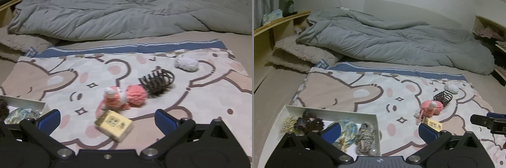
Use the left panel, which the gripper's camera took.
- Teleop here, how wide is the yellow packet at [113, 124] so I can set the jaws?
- 0.076 metres.
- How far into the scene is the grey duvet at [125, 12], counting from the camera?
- 0.702 metres.
